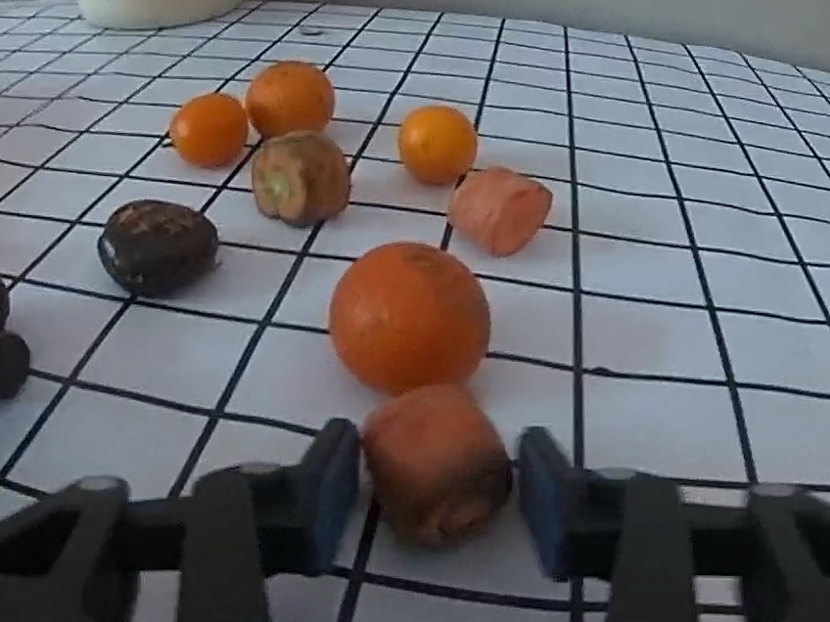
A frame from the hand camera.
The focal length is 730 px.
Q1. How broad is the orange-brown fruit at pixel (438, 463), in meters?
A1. approx. 0.027 meters

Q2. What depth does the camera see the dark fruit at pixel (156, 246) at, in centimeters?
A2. approx. 21.8 centimeters

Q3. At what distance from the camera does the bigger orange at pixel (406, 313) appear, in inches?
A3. approx. 7.2 inches

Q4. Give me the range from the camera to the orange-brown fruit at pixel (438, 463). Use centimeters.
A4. approx. 13.2 centimeters

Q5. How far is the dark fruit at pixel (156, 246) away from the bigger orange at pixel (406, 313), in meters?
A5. approx. 0.090 meters

